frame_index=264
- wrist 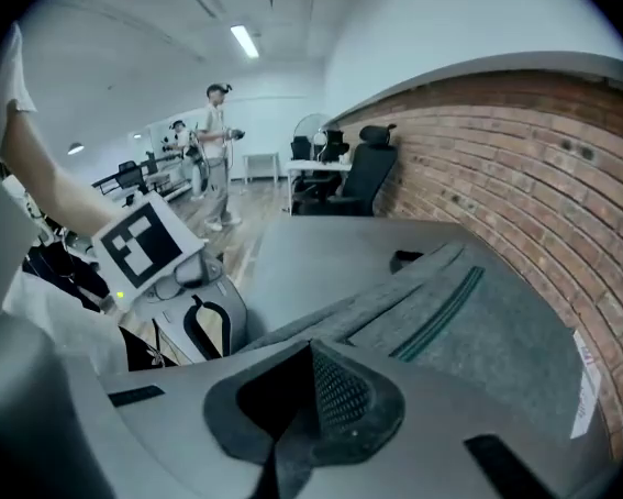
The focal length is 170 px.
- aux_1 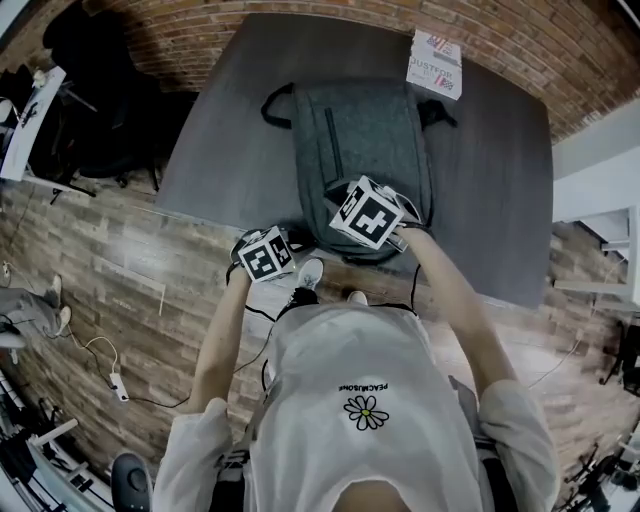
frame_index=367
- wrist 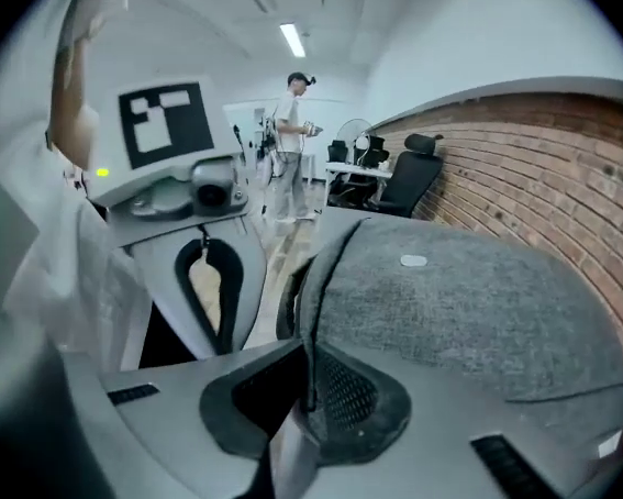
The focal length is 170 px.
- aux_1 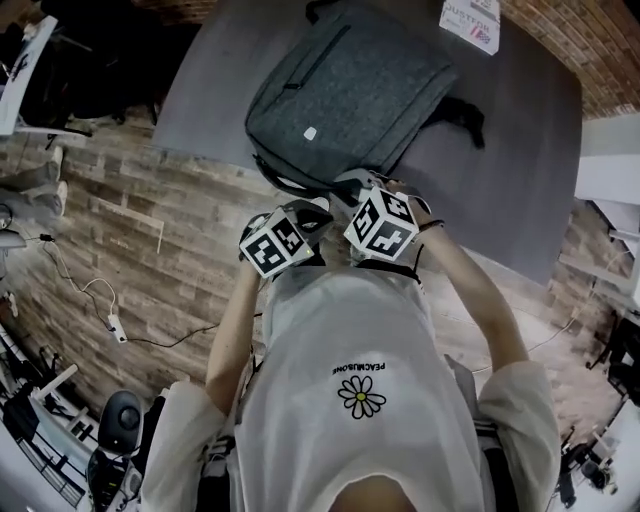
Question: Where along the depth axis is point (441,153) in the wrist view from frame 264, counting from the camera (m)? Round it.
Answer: roughly 0.7 metres

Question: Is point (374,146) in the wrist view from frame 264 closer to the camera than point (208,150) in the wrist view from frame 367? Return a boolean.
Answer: false

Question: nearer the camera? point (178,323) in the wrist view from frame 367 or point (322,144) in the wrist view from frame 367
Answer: point (178,323) in the wrist view from frame 367

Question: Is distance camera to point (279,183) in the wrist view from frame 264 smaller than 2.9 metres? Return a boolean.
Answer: false

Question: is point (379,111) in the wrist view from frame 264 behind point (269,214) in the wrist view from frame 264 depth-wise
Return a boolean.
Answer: false

